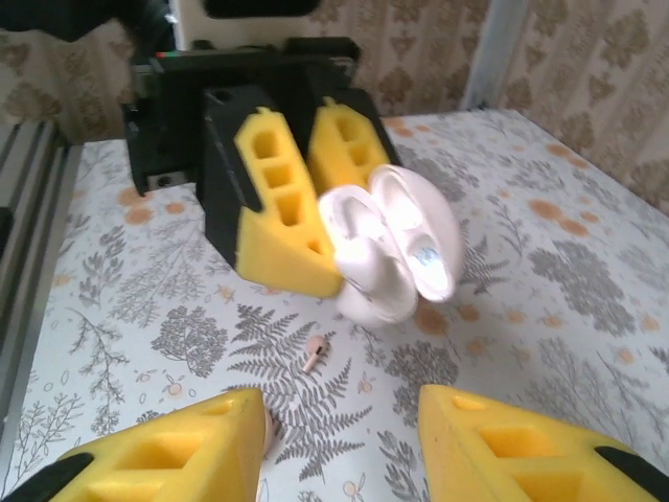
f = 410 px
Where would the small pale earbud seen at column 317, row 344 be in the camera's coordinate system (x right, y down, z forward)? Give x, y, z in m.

[-0.016, 0.076, 0.331]

